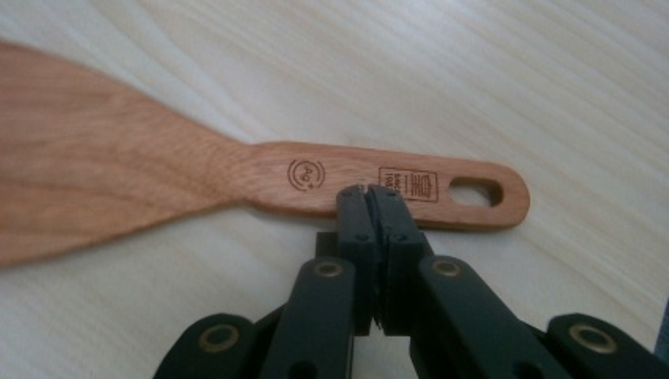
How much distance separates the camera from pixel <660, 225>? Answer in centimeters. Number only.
14.0

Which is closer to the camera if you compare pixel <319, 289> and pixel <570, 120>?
pixel <319, 289>

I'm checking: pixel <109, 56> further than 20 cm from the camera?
no

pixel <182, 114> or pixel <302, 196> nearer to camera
pixel <302, 196>

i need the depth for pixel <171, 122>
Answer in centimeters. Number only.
12.2

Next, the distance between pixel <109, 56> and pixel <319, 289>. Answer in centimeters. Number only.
12.3

